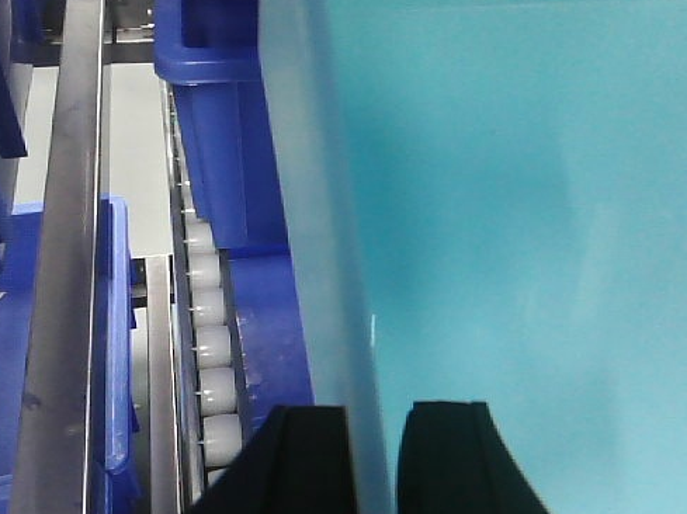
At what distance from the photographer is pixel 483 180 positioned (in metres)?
0.21

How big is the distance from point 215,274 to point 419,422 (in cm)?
44.9

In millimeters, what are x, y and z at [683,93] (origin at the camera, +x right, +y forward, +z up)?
(107, 215, 52)

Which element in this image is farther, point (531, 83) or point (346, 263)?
point (531, 83)

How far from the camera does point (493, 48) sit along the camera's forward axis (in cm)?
22.1

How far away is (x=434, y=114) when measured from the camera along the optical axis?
0.22m

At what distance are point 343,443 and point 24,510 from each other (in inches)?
12.16

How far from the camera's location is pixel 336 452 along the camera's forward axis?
9.7cm

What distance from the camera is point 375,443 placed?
0.11 metres

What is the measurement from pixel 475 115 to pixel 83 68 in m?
0.51

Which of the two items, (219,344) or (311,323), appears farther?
(219,344)

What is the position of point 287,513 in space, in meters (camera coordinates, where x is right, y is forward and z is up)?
(-0.007, 0.084, -0.031)

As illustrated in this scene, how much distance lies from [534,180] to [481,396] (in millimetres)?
69

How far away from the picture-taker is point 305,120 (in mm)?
145

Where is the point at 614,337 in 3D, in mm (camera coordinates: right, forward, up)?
(81, 206, -24)

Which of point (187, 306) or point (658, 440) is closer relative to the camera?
point (658, 440)

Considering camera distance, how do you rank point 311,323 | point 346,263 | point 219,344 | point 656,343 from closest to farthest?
point 346,263
point 311,323
point 656,343
point 219,344

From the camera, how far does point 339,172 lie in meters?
0.12

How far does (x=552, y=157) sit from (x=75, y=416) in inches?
11.91

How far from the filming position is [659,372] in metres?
0.21

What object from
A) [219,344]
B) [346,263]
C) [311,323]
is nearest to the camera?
[346,263]

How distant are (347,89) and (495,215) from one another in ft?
0.22

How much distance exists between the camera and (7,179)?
0.54 m
